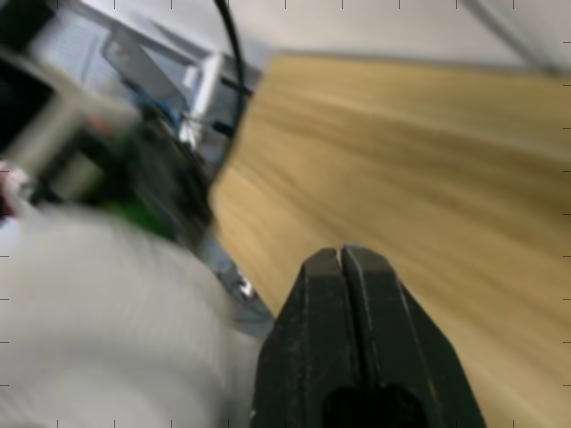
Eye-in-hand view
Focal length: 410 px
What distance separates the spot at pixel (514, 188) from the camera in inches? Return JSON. {"result_in": 9.9}
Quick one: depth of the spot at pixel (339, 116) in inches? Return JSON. {"result_in": 16.9}
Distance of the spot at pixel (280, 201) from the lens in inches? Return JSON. {"result_in": 18.5}
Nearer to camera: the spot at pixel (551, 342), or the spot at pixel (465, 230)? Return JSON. {"result": "spot at pixel (551, 342)"}
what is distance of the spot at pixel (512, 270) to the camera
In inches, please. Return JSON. {"result_in": 9.4}
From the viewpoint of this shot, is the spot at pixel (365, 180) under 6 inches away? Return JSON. {"result": false}
